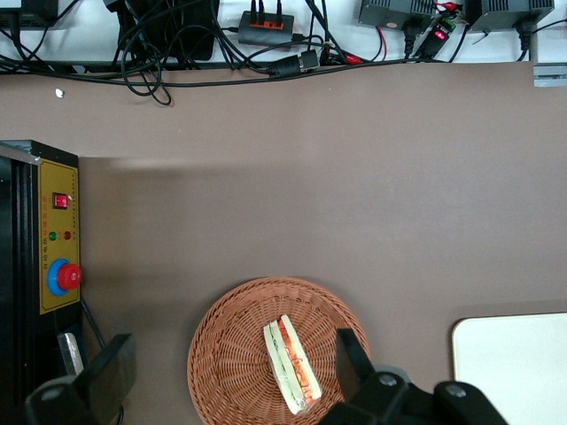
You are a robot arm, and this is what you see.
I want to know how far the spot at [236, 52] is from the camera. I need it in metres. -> 0.614 metres
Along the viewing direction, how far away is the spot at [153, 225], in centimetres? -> 61.0 centimetres
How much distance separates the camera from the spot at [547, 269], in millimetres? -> 604 millimetres
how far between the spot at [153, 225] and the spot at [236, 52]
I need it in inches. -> 13.5 inches
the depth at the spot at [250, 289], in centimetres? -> 55.0 centimetres
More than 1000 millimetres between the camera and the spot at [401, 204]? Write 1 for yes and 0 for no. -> 0
